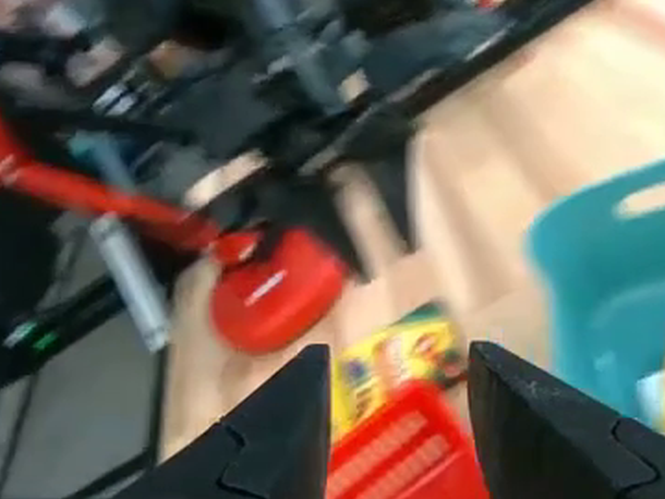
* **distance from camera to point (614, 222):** 0.321 m
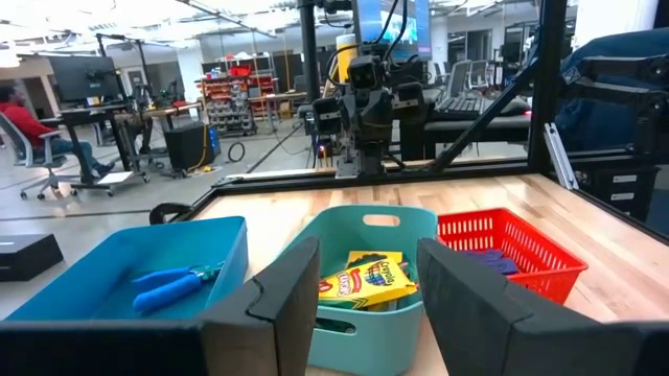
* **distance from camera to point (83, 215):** 2.270 m
